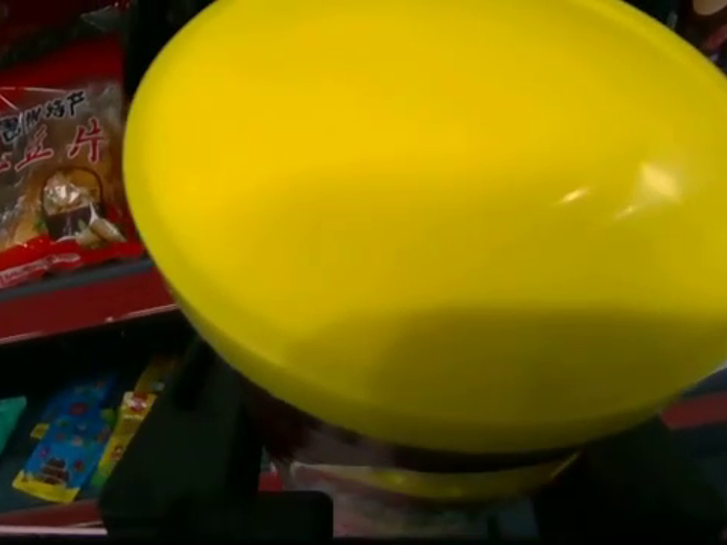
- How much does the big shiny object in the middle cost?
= I can't tell its cost, since no price is visible on it in the photo.
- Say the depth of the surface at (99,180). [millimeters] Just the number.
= 480
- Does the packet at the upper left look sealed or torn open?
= It looks sealed, as far as the visible part shows.
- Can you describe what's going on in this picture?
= A large, glossy yellow rounded object fills most of the view, close to the camera, with dark gripper parts below it. Behind it are dark shelves with red edges, holding a red and clear packet with Chinese writing at the upper left and small colorful packets at the lower left.
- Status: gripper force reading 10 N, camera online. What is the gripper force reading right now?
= 10 N
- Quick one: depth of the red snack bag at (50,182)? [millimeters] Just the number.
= 477
